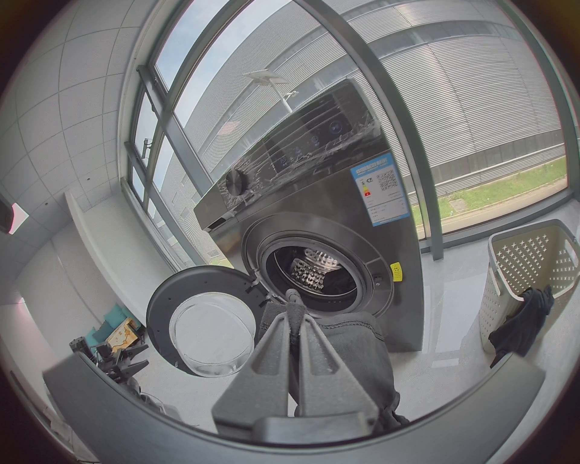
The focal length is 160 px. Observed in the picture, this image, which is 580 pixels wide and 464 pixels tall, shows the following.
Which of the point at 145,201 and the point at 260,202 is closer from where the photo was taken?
the point at 260,202

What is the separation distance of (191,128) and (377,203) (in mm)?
1672

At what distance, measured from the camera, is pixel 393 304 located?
0.337 metres

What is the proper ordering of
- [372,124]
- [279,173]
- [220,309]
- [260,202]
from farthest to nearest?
[220,309] > [260,202] > [279,173] > [372,124]

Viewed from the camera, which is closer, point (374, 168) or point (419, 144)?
point (374, 168)

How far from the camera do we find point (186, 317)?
16.06 inches

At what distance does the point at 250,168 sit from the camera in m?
0.310

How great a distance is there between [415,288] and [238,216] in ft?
1.534

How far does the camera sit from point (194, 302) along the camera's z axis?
16.70 inches

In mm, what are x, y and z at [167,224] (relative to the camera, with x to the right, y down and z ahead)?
(-2004, -131, 2172)

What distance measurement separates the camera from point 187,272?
16.75 inches

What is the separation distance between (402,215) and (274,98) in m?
0.979

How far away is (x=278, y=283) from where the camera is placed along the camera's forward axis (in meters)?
0.545

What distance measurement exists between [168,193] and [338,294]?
255.1 cm

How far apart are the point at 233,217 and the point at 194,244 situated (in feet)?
7.915

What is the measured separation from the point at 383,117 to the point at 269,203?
0.747 m

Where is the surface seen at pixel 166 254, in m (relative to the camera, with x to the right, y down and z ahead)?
(-2.653, 0.485, 2.829)

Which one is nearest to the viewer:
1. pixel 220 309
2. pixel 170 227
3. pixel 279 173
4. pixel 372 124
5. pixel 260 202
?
pixel 372 124

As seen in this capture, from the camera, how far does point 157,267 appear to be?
265.9 cm

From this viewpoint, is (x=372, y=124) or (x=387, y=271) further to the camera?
(x=387, y=271)

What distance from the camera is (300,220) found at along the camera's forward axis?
0.330 metres

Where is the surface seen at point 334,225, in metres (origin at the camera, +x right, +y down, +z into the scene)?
(0.087, -0.014, 0.301)

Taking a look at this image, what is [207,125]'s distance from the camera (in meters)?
1.062
